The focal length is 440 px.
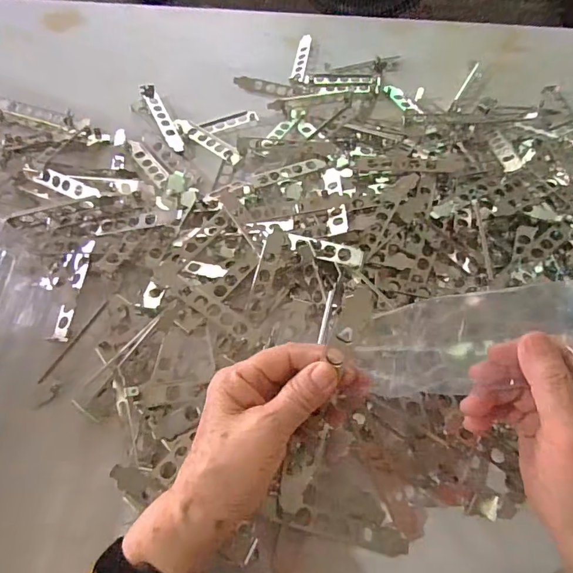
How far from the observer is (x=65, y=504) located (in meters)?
0.350

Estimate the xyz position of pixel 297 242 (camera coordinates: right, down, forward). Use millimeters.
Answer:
(11, -46, 449)

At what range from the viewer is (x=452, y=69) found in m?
0.653

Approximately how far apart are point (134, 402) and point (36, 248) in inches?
8.11

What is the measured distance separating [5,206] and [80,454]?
0.999 feet

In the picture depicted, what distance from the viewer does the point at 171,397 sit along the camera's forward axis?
1.223ft

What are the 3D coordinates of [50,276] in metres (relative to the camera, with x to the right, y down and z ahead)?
(-0.236, -0.010, 0.435)

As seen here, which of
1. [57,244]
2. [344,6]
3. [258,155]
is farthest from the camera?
[344,6]

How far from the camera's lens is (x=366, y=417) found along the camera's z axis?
0.377 metres

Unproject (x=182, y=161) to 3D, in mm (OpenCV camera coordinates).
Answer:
(-130, -156, 546)

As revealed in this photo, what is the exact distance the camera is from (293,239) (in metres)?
0.447

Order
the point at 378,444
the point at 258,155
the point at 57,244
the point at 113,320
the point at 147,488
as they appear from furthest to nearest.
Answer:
the point at 258,155
the point at 57,244
the point at 113,320
the point at 378,444
the point at 147,488

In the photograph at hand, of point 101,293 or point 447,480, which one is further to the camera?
point 101,293

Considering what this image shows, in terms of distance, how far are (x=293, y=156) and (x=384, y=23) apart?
1.269 ft

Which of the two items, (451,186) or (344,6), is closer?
(451,186)

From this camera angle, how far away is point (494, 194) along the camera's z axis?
49.2cm

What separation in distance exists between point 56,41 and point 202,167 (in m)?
0.377

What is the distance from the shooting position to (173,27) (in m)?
0.715

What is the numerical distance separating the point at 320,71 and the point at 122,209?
14.57 inches

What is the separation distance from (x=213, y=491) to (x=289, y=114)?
1.617 feet

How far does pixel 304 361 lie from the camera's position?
300 millimetres

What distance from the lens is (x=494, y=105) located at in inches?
24.32

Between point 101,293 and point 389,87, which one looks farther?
point 389,87
